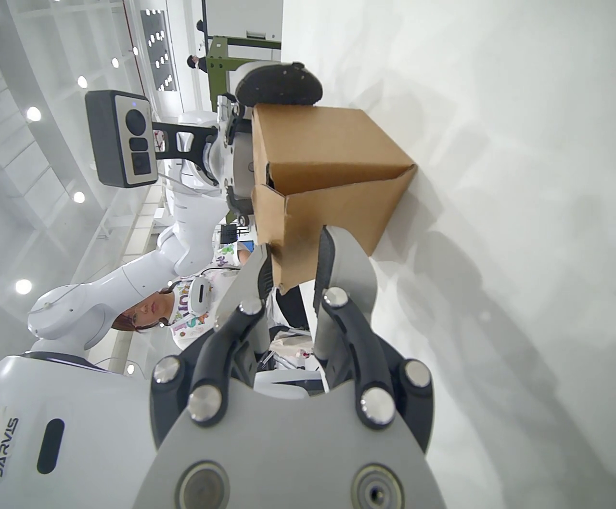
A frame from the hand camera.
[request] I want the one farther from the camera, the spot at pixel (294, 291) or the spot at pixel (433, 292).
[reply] the spot at pixel (294, 291)
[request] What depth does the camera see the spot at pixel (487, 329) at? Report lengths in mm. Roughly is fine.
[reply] ~86 mm
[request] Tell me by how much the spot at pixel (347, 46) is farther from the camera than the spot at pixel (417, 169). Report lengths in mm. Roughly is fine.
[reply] ~59 mm
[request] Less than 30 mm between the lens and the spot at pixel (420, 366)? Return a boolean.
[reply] false
